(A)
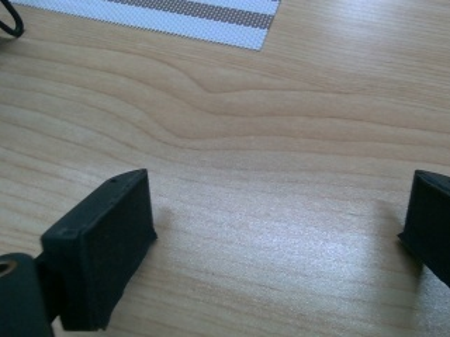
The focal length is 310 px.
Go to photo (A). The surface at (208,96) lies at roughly 13.0 cm from the camera.
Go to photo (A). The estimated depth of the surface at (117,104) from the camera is 13.1 cm.
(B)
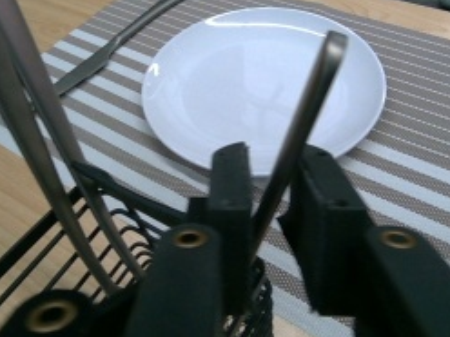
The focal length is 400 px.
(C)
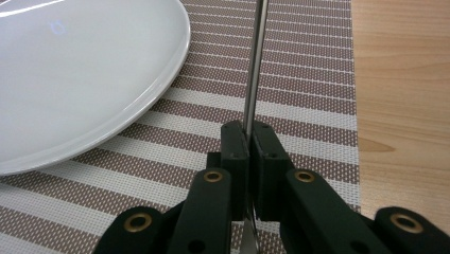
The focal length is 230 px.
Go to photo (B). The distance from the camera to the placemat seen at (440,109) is 30.9 cm.
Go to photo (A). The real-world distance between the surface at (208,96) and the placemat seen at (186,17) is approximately 5.3 cm.
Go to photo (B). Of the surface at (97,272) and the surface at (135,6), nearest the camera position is the surface at (97,272).
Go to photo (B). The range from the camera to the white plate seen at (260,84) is 34.3 cm.
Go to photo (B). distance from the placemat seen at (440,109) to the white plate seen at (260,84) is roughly 14.8 cm
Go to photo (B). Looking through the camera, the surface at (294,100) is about 32.7 cm away.
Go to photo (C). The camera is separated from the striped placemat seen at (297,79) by 16.2 cm.
